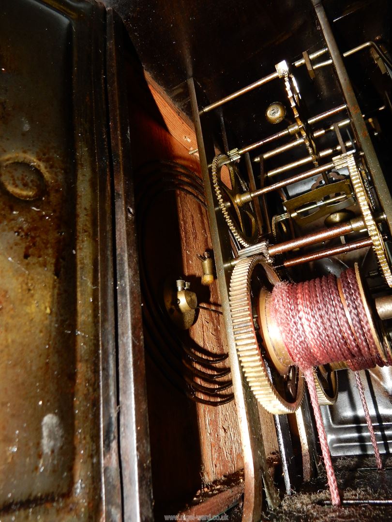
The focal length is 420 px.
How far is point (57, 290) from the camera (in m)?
0.147
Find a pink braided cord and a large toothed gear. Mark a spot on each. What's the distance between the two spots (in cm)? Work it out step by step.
Pink braided cord: at (322, 438), depth ≈ 16.6 cm
Large toothed gear: at (254, 345), depth ≈ 16.7 cm
Difference across the image ≈ 4.5 cm
Depth difference = 16.7 − 16.6 = 0.1 cm
Distance = √(difference across the image² + depth difference²) = √(4.5² + 0.1²) = 4.5 cm
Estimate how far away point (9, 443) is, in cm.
12.4
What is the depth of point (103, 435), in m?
0.141
